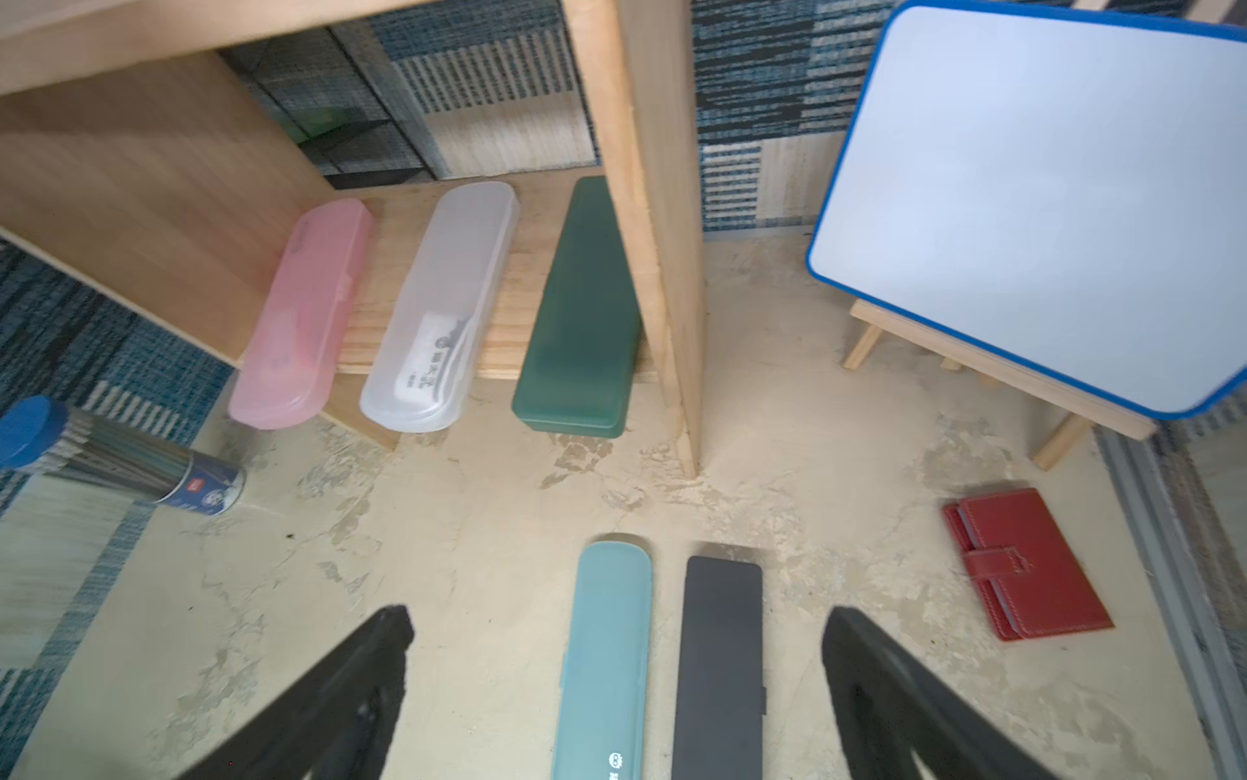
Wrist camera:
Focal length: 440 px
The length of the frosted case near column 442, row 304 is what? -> Roughly 223 mm
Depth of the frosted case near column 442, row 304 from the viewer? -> Roughly 340 mm
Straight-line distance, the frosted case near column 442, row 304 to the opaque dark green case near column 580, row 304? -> Roughly 116 mm
